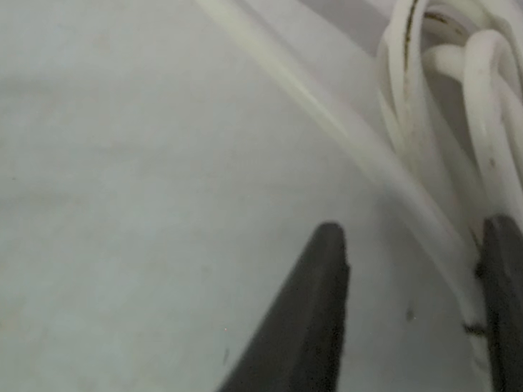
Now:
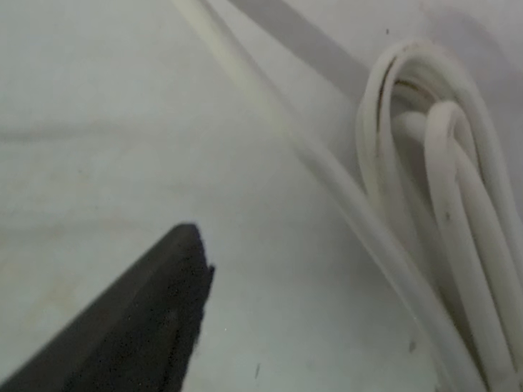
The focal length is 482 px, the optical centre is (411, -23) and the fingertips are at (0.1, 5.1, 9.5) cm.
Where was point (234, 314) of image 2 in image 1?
[195, 294]
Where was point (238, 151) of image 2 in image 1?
[194, 104]
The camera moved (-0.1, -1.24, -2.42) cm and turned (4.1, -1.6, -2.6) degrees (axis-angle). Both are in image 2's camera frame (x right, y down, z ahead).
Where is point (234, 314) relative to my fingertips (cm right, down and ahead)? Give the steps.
Match in image 1: (195, 294)
Lens distortion: small
Corrected for the turn = (195, 294) rotated by (-4.1, 1.6, 2.6) degrees = (185, 331)
Shift in x = 185 − 234 = -49 px
Pixels from centre = 185 − 411 = -226 px
Depth = (focal length × move right − pixels from centre × move ahead) / shift = (482 × (-0.1) − (-226) × (-2.42)) / (-49) = (-48.2 − 546.92) / (-49) = -595.12 / (-49) = 12.1 cm
Right of the camera ≈ -4.5 cm
Down from the camera ≈ 7.9 cm
From the fingertips = (right, down, depth) − fingertips = (-4.5, 7.9, 12.1) − (0.1, 5.1, 9.5) = (-4.6, 2.8, 2.6) cm
Would closing now pinch that exact spot? no
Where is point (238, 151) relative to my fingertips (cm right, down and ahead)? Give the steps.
Match in image 1: (194, 104)
Lens distortion: small
Corrected for the turn = (194, 104) rotated by (-4.1, 1.6, 2.6) degrees = (199, 130)
Shift in x = 199 − 238 = -39 px
Pixels from centre = 199 − 411 = -212 px
Depth = (focal length × move right − pixels from centre × move ahead) / shift = (482 × (-0.1) − (-212) × (-2.42)) / (-39) = (-48.2 − 513.04) / (-39) = -561.24 / (-39) = 14.4 cm
Right of the camera ≈ -5.2 cm
Down from the camera ≈ 4.9 cm
From the fingertips = (right, down, depth) − fingertips = (-5.2, 4.9, 14.4) − (0.1, 5.1, 9.5) = (-5.3, -0.2, 4.9) cm
Would closing now pinch that exact spot? no
